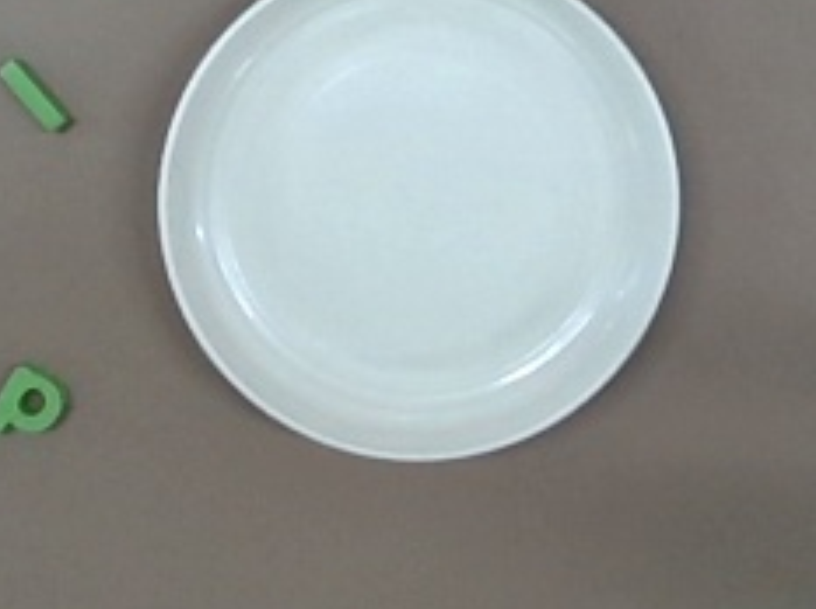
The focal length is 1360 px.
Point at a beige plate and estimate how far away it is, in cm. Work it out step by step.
Pixel: (418, 204)
Opposite edges: (159, 204), (681, 204)
Size in the image = 681 - 159 = 522 px
True size ~ 19.9 cm
Distance = focal length * true size / size in the image = 1360 * 19.9 / 522 = 51.8 cm
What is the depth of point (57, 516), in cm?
55.7
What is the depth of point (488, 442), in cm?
53.2
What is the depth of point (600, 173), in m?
0.532
